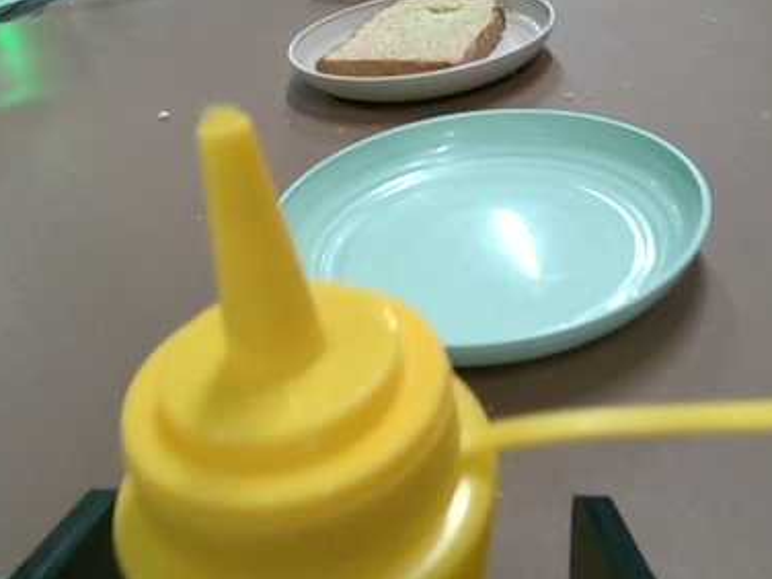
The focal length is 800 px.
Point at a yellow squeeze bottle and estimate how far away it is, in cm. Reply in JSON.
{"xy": [302, 530], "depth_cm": 8.7}
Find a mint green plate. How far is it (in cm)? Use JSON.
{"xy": [530, 226], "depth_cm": 37.6}
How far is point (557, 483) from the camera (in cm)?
25.5
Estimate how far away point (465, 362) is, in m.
0.289
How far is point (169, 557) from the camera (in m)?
0.092
